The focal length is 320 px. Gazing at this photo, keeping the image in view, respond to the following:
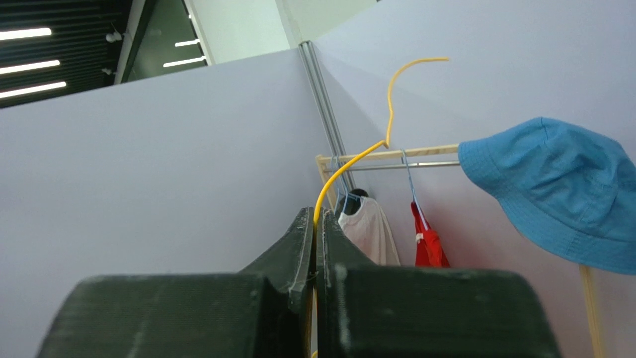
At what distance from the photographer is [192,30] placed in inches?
119.42

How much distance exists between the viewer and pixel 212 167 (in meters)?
0.850

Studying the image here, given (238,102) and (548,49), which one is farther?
(238,102)

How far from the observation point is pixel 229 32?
2.456 metres

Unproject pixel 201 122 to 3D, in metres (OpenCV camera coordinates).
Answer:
(-0.294, -0.145, 0.835)

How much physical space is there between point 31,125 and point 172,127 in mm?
269

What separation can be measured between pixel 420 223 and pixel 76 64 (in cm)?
417.4

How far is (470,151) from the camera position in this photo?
560 mm

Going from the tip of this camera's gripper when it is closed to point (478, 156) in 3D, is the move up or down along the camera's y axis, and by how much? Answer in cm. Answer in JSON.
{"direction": "up", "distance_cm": 5.3}

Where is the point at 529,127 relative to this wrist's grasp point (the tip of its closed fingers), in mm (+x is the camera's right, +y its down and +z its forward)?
(331, -94, 337)

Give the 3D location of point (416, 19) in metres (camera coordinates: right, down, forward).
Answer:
(0.231, -0.358, 0.718)

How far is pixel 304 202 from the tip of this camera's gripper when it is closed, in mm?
869

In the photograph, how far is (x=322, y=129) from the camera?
3.480 ft

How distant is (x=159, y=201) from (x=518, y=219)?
29.89 inches

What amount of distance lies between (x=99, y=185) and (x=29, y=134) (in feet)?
0.516

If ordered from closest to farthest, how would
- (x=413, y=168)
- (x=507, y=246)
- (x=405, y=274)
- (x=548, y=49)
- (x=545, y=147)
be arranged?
1. (x=405, y=274)
2. (x=545, y=147)
3. (x=548, y=49)
4. (x=507, y=246)
5. (x=413, y=168)

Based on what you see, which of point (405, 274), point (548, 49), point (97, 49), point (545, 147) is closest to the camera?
point (405, 274)

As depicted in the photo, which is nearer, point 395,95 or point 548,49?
point 548,49

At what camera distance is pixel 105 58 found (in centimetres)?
353.3

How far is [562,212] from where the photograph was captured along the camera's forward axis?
0.473m

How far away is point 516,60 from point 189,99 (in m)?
0.736

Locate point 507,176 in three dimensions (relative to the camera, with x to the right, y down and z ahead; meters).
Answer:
(0.319, -0.002, 0.524)

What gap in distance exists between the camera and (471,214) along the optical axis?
79.7 centimetres

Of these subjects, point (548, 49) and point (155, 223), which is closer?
point (548, 49)

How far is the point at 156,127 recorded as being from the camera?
30.49 inches

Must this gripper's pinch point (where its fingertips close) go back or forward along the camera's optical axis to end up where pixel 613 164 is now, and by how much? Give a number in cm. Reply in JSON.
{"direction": "forward", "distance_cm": 27.3}

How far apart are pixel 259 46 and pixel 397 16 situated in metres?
1.641
